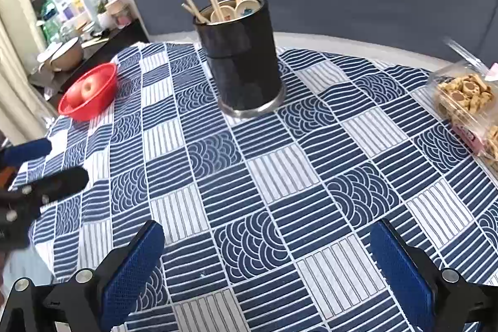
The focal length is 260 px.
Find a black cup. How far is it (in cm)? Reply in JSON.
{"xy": [240, 49], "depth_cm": 31.1}
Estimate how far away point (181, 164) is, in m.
0.36
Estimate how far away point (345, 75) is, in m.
0.42
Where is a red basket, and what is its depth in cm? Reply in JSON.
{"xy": [96, 105], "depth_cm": 46.5}
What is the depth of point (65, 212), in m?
0.34
